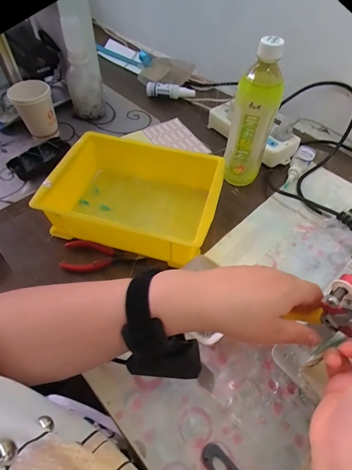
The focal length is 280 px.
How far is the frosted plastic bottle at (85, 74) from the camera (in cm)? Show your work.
Edge pixels: (73, 16), (90, 119)
True span ≈ 21.2 cm
Span in pixels = √((90 − 73)² + (119 − 16)²) = 104 px
Depth = focal length × true span / span in pixels = 280 × 21.2 / 104 = 57.1 cm
